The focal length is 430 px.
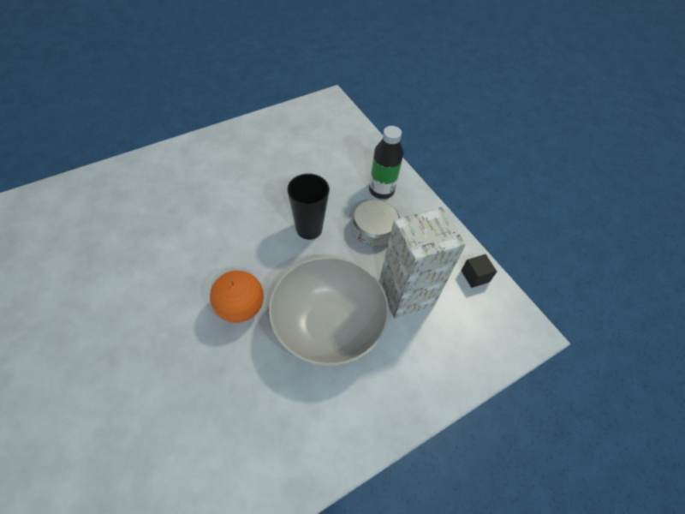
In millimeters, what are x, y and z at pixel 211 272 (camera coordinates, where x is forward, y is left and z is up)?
(720, 219, -26)

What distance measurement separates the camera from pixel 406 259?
57.4 cm

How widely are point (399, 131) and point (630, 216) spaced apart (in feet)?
5.534

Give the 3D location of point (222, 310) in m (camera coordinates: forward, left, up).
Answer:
(0.625, 0.174, -0.077)

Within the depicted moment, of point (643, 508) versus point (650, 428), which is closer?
point (643, 508)

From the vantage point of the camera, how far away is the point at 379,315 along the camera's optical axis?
65.5cm

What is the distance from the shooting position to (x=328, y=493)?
0.553 meters

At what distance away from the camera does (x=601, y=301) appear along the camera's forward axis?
1.674 metres

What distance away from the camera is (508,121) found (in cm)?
223.7

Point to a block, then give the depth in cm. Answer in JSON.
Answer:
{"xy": [479, 271], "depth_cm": 70.4}

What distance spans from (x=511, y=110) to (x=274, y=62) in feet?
4.323

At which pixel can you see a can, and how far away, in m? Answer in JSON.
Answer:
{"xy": [373, 222], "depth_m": 0.751}

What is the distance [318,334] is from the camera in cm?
66.6

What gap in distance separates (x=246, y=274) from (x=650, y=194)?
2.101 m

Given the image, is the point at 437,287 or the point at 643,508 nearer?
the point at 437,287

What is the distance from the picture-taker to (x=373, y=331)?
0.649 meters

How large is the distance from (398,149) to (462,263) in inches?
8.93

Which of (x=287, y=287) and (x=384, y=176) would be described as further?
(x=384, y=176)

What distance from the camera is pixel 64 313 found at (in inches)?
26.31

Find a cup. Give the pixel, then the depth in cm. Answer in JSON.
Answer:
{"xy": [308, 213], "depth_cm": 69.3}

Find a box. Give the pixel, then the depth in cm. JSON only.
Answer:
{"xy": [419, 260], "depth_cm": 55.1}
